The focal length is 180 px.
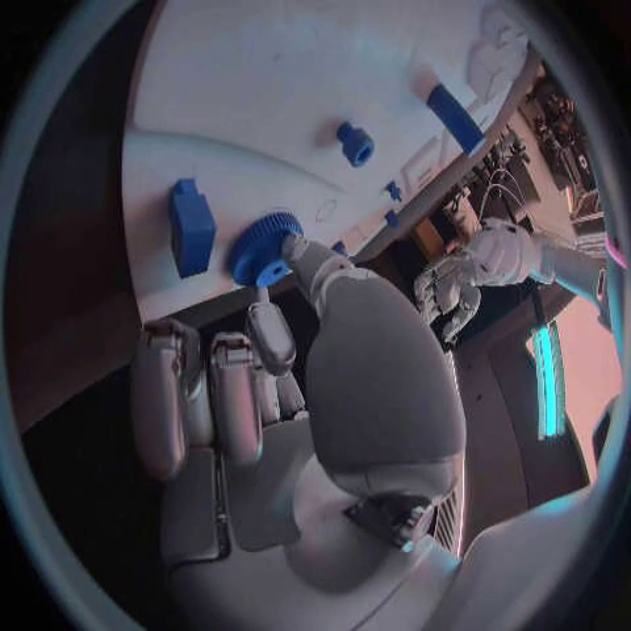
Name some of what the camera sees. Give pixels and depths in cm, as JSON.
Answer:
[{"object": "blue rectangular block", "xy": [192, 228], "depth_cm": 4.9}]

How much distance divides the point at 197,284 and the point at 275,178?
0.082 meters

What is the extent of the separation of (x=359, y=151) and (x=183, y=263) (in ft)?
0.261

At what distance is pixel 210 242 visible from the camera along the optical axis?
0.058 metres

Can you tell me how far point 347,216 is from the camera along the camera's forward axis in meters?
0.188

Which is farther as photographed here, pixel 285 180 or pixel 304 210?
pixel 304 210

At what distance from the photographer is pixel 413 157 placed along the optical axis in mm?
146

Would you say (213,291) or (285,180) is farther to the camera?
(213,291)

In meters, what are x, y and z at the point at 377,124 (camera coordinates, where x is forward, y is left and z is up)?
(0.076, -0.039, 0.089)

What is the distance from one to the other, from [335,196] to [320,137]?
0.078 meters

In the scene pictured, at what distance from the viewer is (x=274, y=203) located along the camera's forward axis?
101mm

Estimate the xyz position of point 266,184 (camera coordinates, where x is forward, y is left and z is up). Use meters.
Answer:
(0.083, 0.024, 0.056)

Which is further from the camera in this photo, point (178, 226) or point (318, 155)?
point (318, 155)

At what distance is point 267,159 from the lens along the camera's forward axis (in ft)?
0.228

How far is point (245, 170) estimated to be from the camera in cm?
6.7

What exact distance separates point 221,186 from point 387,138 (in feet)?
0.357

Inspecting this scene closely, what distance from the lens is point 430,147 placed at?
134mm

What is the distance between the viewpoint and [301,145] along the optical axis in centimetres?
6.3
